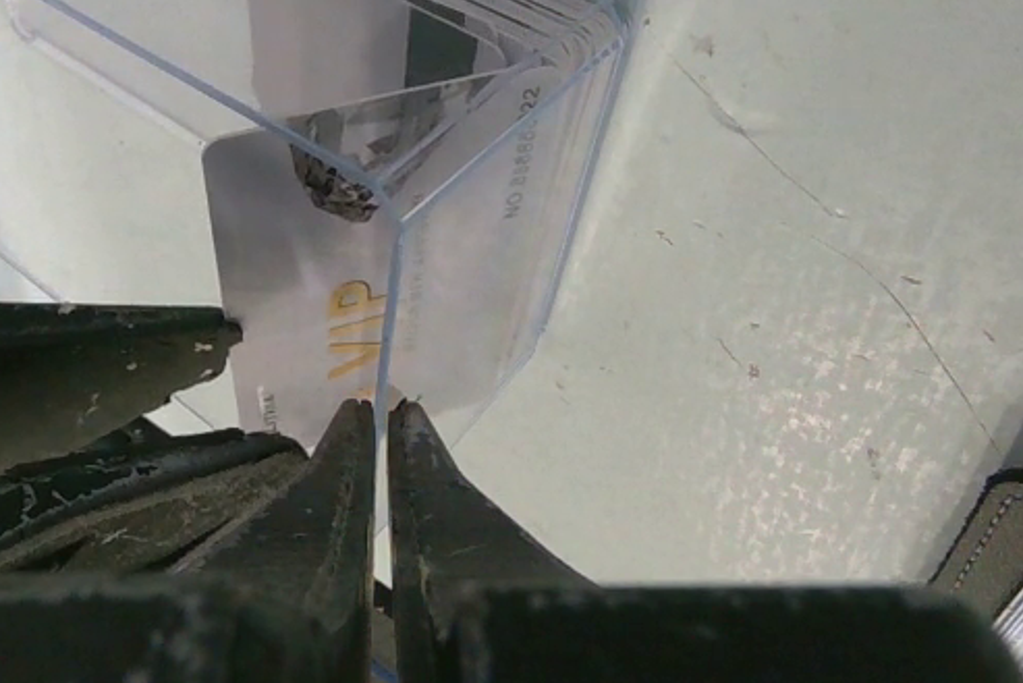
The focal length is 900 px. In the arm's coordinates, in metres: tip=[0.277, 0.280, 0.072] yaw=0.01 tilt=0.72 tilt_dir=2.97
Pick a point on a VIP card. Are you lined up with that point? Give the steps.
VIP card: pixel (320, 329)
Spot straight below the gripper: (474, 332)
Gap right in the image ≈ -0.012 m
Gap up in the image ≈ 0.014 m
Image right, in the arm's axes = (cos(yaw), sin(yaw)) = (cos(0.01), sin(0.01)) = (1.000, 0.010)
Image up, in the arm's axes = (-sin(yaw), cos(yaw)) = (-0.010, 1.000)
Move = gap right · image right + gap up · image up = -0.012 · (1.000, 0.010) + 0.014 · (-0.010, 1.000) = (-0.012, 0.014) m
Goal = tip + move = (0.277, 0.280) + (-0.012, 0.014) = (0.265, 0.294) m
Distance to move = √((-0.012)² + 0.014²) = 0.018 m
Lined up (within 0.02 m)? 0.018 < 0.02, so yes
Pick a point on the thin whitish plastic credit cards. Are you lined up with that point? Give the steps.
Thin whitish plastic credit cards: pixel (474, 7)
Spot straight below the gripper: (474, 332)
Gap right in the image ≈ -0.011 m
Gap up in the image ≈ 0.055 m
Image right, in the arm's axes = (cos(yaw), sin(yaw)) = (cos(0.01), sin(0.01)) = (1.000, 0.010)
Image up, in the arm's axes = (-sin(yaw), cos(yaw)) = (-0.010, 1.000)
Move = gap right · image right + gap up · image up = -0.011 · (1.000, 0.010) + 0.055 · (-0.010, 1.000) = (-0.012, 0.055) m
Goal = tip + move = (0.277, 0.280) + (-0.012, 0.055) = (0.265, 0.335) m
Distance to move = √((-0.012)² + 0.055²) = 0.056 m
Lined up (within 0.02 m)? 0.056 ≥ 0.02, so no
